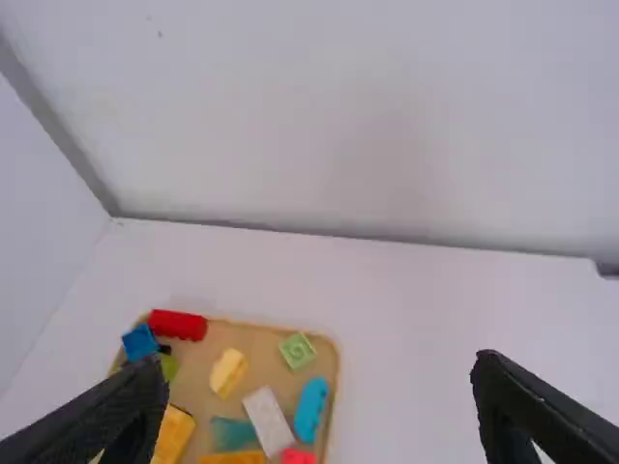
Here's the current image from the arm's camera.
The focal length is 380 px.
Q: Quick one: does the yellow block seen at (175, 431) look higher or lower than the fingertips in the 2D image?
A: lower
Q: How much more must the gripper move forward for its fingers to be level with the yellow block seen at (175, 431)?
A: about 18.4cm
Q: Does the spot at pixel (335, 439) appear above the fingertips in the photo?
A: no
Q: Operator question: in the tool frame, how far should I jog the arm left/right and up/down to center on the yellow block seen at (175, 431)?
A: left by 14.5cm, down by 27.4cm
